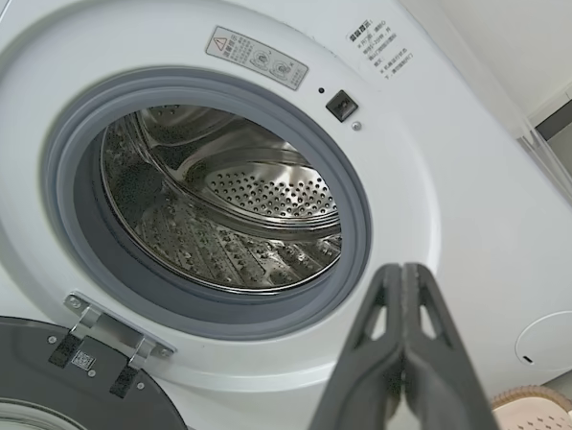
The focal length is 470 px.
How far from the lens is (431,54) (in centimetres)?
38.3

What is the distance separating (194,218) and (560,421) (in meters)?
0.69

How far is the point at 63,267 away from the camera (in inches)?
24.37

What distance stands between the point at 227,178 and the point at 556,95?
68.8cm

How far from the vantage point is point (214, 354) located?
0.66 meters

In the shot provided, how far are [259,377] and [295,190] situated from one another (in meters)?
0.37

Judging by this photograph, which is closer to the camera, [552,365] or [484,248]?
[484,248]

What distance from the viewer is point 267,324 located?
2.027ft

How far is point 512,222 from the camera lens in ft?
1.48

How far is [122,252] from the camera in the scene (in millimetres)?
635

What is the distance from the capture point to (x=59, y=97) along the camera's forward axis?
0.49 metres

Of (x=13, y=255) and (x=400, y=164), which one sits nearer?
(x=400, y=164)

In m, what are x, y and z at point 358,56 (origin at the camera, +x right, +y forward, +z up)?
(0.060, 0.396, 0.130)

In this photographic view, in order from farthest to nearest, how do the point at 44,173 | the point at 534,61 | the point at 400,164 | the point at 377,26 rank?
the point at 534,61 > the point at 44,173 > the point at 400,164 > the point at 377,26

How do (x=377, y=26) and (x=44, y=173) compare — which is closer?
(x=377, y=26)

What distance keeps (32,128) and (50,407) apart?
291 millimetres

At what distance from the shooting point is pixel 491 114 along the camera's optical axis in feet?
1.31

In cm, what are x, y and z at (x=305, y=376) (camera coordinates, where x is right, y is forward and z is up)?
(2.4, 64.2, -21.8)

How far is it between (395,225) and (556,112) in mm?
672

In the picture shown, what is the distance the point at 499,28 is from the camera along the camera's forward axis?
0.88m

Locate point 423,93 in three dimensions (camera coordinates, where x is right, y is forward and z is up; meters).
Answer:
(0.116, 0.400, 0.105)

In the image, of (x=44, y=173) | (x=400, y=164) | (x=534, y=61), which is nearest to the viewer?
(x=400, y=164)
